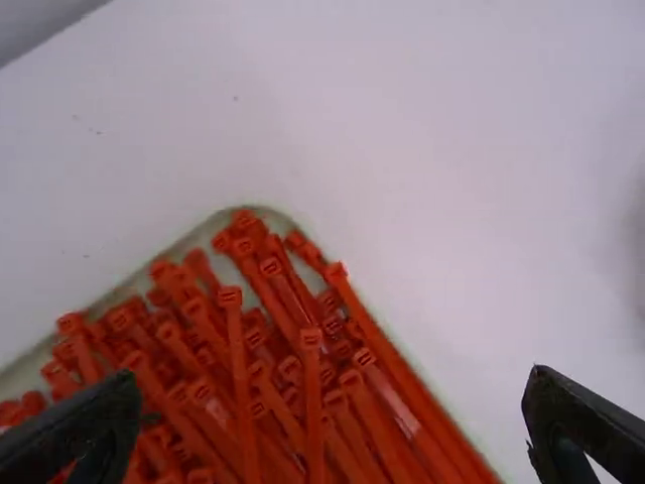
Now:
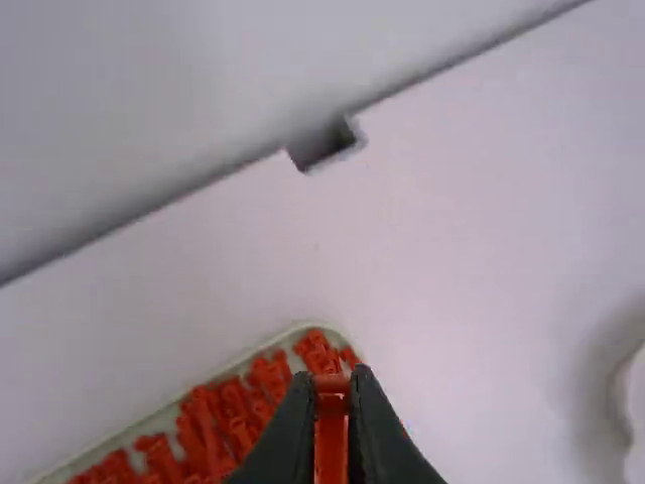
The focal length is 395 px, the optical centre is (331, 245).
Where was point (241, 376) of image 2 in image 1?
[141, 295]
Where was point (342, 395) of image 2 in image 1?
on the gripper
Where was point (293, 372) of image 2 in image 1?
[220, 278]
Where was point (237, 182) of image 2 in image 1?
[103, 22]
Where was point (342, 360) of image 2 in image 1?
[288, 249]
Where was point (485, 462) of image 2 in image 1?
[517, 364]
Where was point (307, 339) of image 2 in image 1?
[233, 226]
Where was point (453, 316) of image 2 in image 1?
[448, 170]
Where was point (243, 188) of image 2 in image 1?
[114, 29]
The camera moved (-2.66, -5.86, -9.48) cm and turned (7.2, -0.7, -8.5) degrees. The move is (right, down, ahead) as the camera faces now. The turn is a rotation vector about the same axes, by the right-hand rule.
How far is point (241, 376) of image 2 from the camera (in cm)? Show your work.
Match in image 1: (141, 295)
Lens distortion: small
Without the rotation = (141, 295) rotated by (-7.2, 0.7, 8.5) degrees = (134, 317)
Parallax in x = 134 - 241 = -107 px
Pixels from centre = 134 - 331 = -197 px
Depth = (focal length * move right - pixels from centre * move ahead) / parallax = (395 * (-2.66) - (-197) * (-9.48)) / (-107) = (-1050.7 - 1867.56) / (-107) = -2918.26 / (-107) = 27.3 cm
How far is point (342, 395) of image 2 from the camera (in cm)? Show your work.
Match in image 1: it moves with the camera, so can't triangulate
Estimated depth: about 8.6 cm
